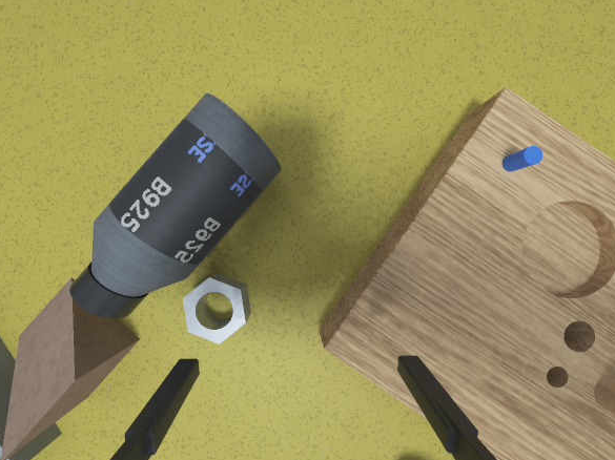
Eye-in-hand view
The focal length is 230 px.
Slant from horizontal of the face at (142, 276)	48°
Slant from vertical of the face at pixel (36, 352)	53°
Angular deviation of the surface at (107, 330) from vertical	0°
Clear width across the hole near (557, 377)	11 mm
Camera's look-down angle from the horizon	85°
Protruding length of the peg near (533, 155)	11 mm
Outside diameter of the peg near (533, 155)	9 mm
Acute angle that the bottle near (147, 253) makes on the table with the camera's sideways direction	49°
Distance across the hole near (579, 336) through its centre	16 mm
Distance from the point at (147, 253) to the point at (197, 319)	49 mm
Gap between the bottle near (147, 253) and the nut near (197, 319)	7 mm
